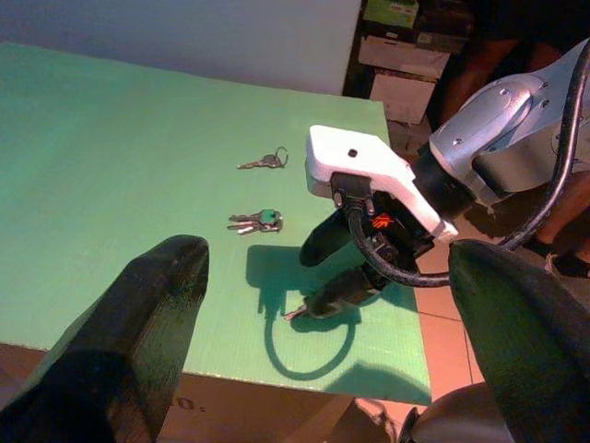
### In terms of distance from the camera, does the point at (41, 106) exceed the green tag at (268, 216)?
Yep

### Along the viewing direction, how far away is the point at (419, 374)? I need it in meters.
0.291 m

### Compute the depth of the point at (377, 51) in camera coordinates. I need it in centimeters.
94.9 cm

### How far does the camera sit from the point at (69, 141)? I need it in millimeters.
415 mm

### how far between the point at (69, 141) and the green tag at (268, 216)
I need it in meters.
0.250 m

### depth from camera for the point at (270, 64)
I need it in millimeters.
581 mm

